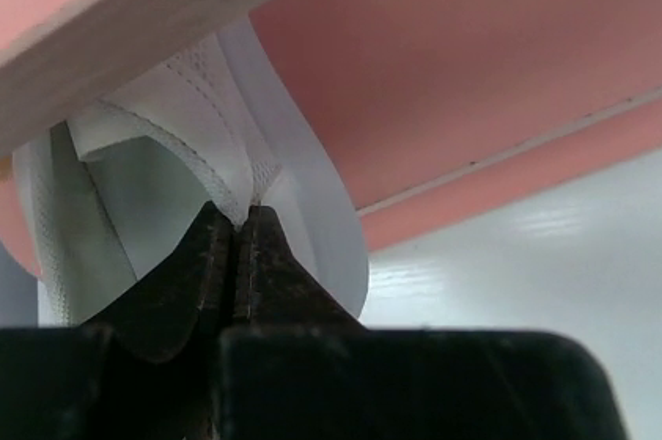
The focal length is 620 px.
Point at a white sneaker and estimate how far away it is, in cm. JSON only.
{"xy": [206, 128], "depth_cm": 12.8}
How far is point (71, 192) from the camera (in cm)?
15.1
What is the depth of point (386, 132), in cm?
20.4
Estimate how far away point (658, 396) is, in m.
0.32
